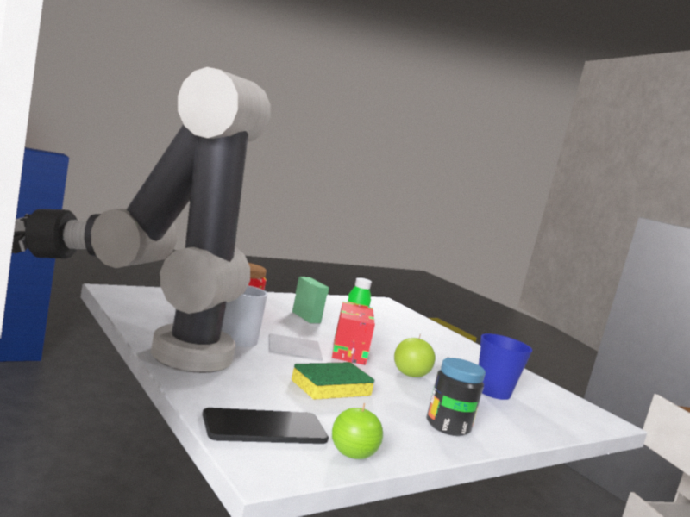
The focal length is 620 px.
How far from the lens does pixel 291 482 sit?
66.9 centimetres

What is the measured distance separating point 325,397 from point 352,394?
48 mm

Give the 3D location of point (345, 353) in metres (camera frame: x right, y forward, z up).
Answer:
(0.001, 1.081, -0.166)

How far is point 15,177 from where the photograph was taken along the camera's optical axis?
0.416 metres

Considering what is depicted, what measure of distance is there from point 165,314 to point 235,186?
0.349 metres

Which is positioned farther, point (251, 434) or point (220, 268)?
point (220, 268)

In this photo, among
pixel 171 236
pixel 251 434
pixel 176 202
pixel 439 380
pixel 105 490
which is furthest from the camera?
pixel 105 490

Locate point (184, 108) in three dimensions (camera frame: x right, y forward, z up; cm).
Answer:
(-22.1, 85.3, 20.7)

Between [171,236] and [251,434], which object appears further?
[171,236]

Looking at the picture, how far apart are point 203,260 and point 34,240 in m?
0.334

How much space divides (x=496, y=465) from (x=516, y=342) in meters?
0.317

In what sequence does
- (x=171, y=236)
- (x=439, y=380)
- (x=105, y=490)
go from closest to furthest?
1. (x=439, y=380)
2. (x=171, y=236)
3. (x=105, y=490)

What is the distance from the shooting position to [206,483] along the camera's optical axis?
6.939ft

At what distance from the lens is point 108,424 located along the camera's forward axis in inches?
92.76

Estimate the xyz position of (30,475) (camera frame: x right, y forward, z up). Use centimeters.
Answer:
(-99.0, 195.3, -68.3)

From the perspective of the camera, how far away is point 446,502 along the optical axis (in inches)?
91.84

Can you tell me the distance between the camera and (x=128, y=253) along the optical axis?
97.8cm

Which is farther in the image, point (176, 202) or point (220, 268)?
point (176, 202)

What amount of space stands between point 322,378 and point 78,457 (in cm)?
156.5

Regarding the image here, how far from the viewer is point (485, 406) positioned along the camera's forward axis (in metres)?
1.017

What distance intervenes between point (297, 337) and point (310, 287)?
0.143 meters

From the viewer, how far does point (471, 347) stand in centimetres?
134.5

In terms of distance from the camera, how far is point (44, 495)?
1874mm
